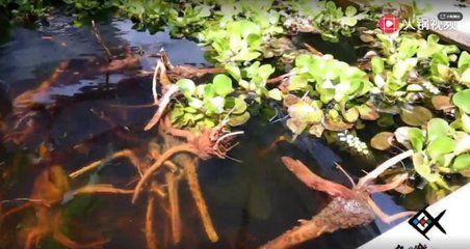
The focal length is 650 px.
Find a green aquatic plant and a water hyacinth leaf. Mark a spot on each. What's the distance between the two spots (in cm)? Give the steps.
Green aquatic plant: pixel (208, 105), depth ≈ 176.3 cm
Water hyacinth leaf: pixel (305, 112), depth ≈ 180.3 cm
Gap across the image ≈ 26.6 cm
Depth gap = 180.3 - 176.3 = 4.0 cm
Total distance = √(gap across the image² + depth gap²) = √(26.6² + 4.0²) = 26.9 cm
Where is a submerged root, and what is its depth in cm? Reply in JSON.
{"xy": [199, 197], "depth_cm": 156.6}
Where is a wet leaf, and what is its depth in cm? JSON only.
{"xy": [416, 115], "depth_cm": 182.3}
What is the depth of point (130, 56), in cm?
211.9
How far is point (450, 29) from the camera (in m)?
2.221
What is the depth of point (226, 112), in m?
1.797
